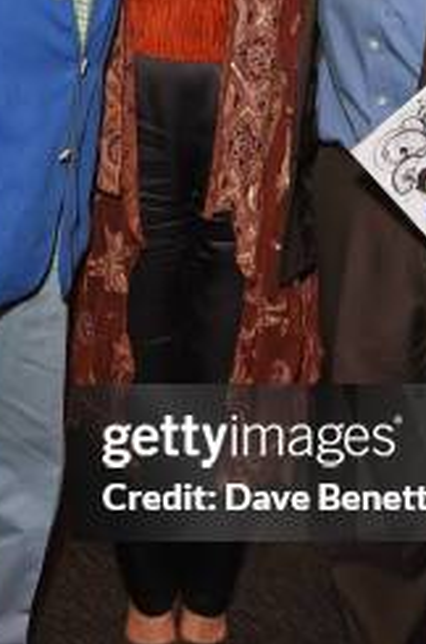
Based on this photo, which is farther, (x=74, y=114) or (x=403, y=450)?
(x=403, y=450)

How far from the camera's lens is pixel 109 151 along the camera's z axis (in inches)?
95.4

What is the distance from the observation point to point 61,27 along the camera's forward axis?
2.00 meters

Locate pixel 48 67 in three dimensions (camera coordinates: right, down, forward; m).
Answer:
(-0.23, -0.36, 2.02)

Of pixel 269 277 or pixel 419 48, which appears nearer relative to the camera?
pixel 419 48

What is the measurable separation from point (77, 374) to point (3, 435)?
29cm

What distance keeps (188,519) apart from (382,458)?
444 mm

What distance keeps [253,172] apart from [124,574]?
3.09 ft

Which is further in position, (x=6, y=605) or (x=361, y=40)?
(x=6, y=605)

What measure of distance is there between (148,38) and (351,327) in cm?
58

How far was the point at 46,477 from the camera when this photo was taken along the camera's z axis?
251cm

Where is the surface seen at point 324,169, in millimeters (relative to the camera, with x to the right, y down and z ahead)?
(186, -253, 2389)

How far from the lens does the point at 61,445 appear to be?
8.26 feet

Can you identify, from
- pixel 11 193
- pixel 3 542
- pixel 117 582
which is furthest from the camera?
pixel 117 582

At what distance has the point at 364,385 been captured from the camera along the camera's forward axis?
2.41 meters

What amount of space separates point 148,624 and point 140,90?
113 centimetres

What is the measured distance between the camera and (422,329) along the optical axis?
7.73 ft

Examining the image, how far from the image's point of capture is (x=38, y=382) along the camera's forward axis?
238cm

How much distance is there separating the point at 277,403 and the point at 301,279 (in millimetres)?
261

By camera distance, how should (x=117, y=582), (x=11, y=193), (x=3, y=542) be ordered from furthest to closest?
(x=117, y=582) → (x=3, y=542) → (x=11, y=193)

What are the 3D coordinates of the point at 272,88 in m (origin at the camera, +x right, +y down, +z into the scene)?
(0.10, -0.39, 2.36)

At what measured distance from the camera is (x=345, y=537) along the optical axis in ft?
8.47

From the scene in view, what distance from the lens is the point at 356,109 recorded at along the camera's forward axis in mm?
2278
